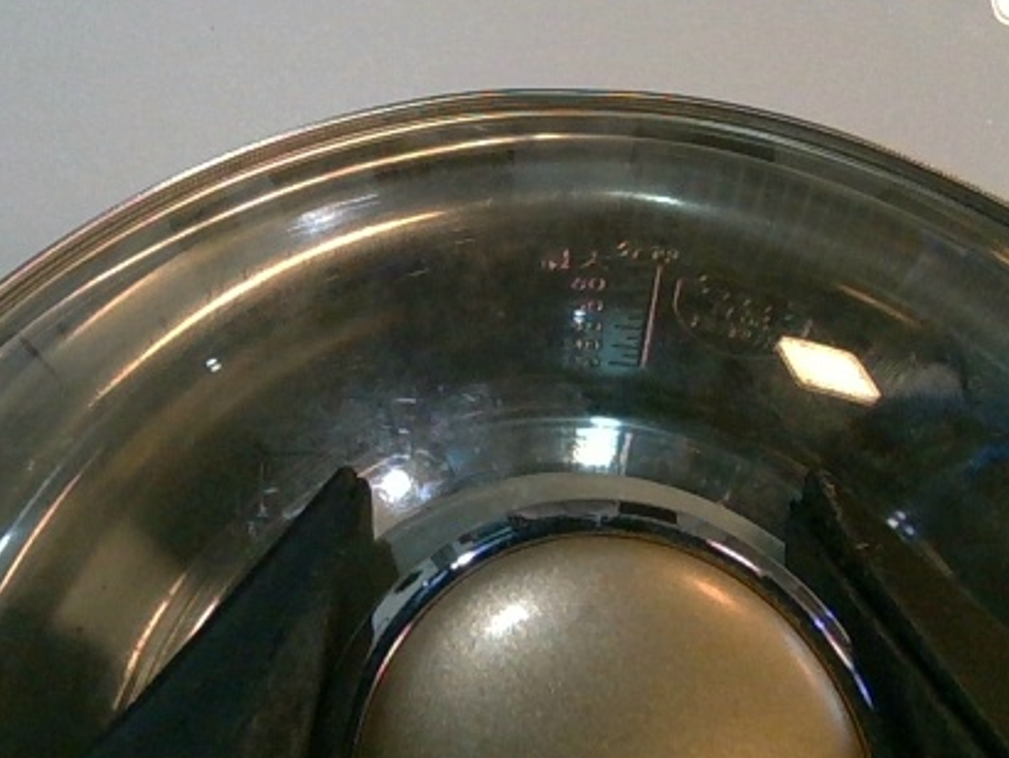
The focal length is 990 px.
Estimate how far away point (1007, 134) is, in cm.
37.6
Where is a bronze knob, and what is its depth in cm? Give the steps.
Pixel: (616, 727)
Endpoints: (367, 703), (850, 703)
Size in the image = 850 - 367 = 483 px
Actual size ≈ 3.9 cm
Distance from the camera = focal length * actual size / size in the image = 990 * 3.9 / 483 = 8.0 cm
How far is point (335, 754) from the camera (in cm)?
7.5
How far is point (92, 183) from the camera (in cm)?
38.8
